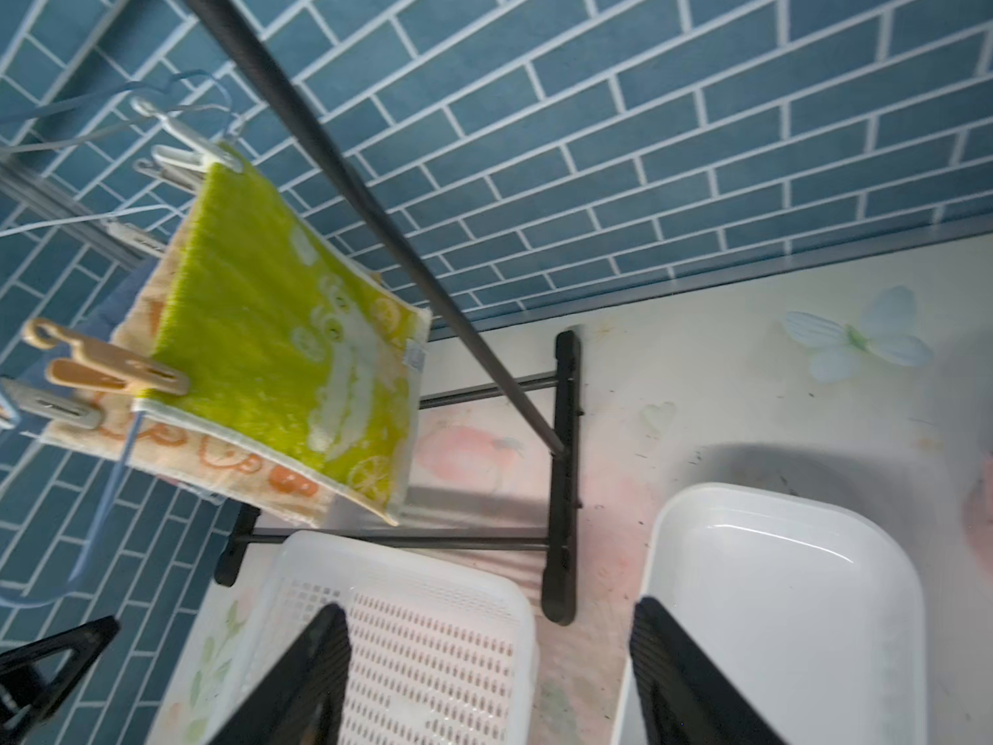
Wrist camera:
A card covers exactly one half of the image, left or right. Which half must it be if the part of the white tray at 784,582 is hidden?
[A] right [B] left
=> A
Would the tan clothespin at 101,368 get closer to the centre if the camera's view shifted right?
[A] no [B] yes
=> A
